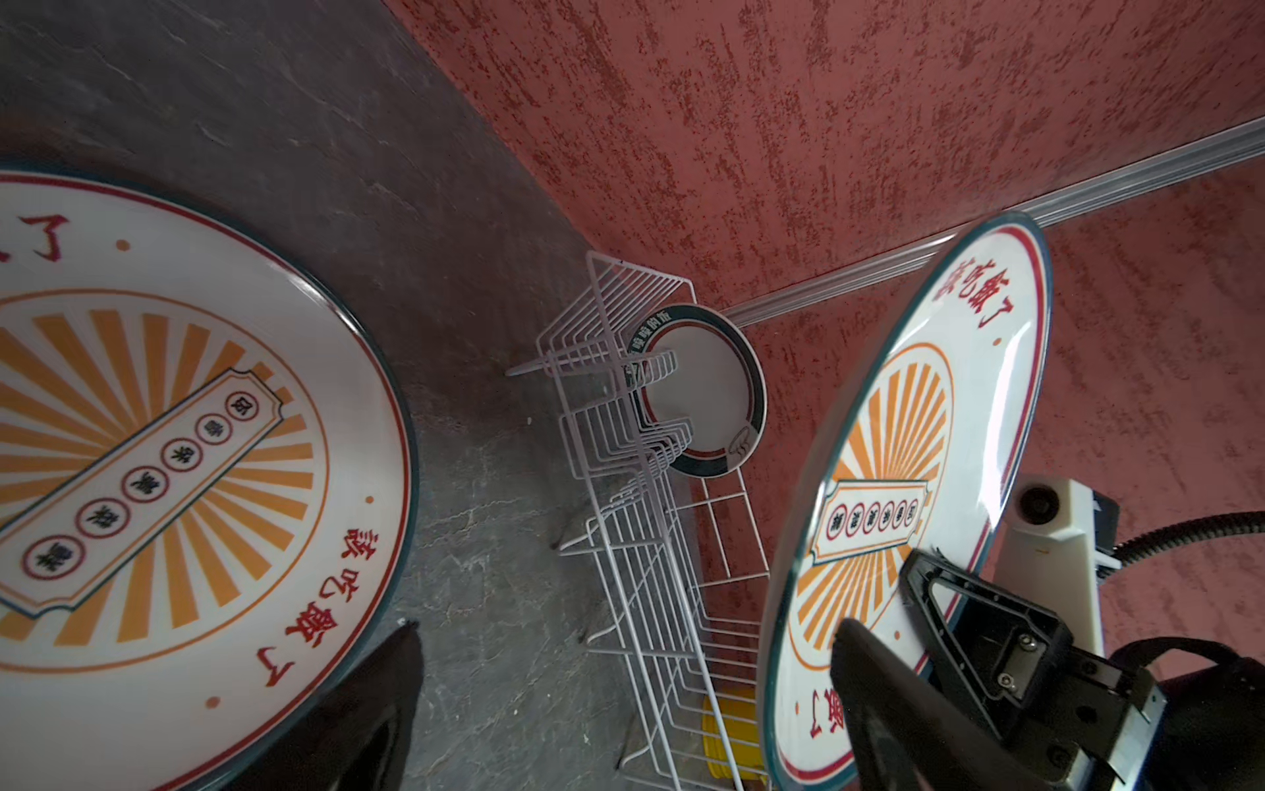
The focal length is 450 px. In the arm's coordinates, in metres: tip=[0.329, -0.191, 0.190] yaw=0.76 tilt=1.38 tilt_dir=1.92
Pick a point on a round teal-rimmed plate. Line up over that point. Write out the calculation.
Round teal-rimmed plate: at (911, 468)
Where the gripper would land: (182, 696)
Offset right in the picture ≈ 0.102 m
Offset up in the picture ≈ 0.070 m
Picture right, in the arm's axes = (cos(yaw), sin(yaw)) = (cos(0.76), sin(0.76)) = (0.725, 0.689)
Picture up, in the arm's axes = (-sin(yaw), cos(yaw)) = (-0.689, 0.725)
Move = offset right * picture right + offset up * picture up = 0.102 * (0.725, 0.689) + 0.070 * (-0.689, 0.725) = (0.026, 0.121) m
Goal = tip + move = (0.329, -0.191) + (0.026, 0.121) = (0.355, -0.070) m
Distance to move = sqrt(0.026^2 + 0.121^2) = 0.124 m
Lined up to begin with (within 0.02 m)? 0.124 >= 0.02, so no
